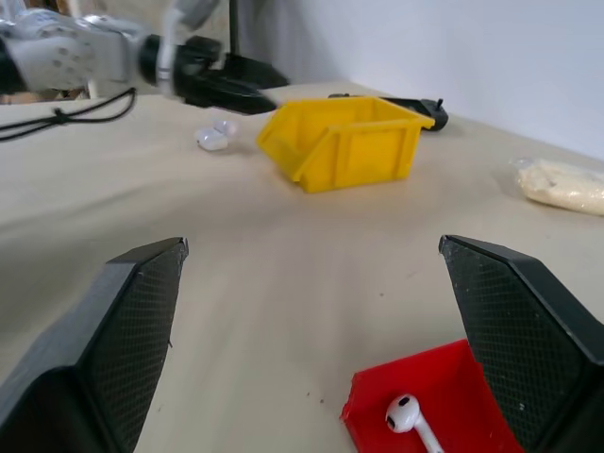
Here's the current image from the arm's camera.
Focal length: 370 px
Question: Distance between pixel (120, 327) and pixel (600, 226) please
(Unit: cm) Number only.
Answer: 50

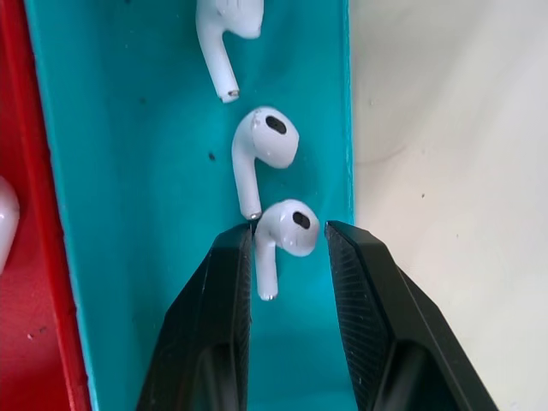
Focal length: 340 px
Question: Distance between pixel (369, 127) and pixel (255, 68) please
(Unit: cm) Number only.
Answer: 5

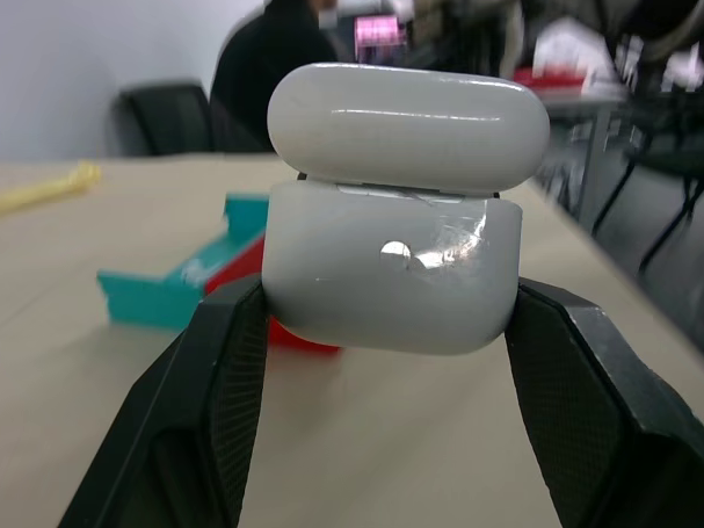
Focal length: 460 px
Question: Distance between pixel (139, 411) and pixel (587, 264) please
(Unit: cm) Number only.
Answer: 36

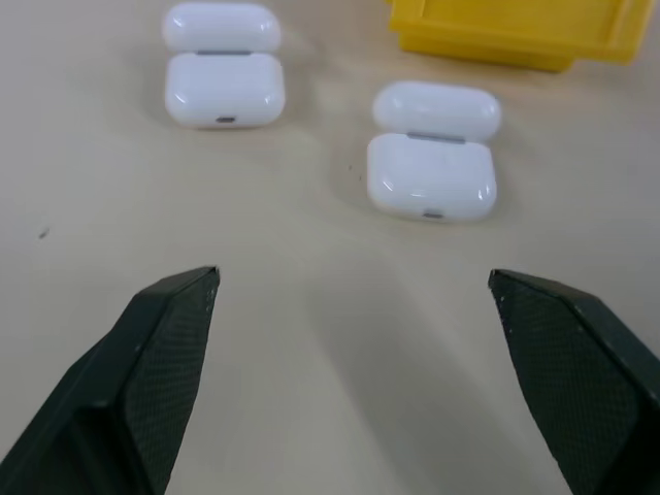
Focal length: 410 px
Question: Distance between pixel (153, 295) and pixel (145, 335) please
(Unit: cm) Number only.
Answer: 1

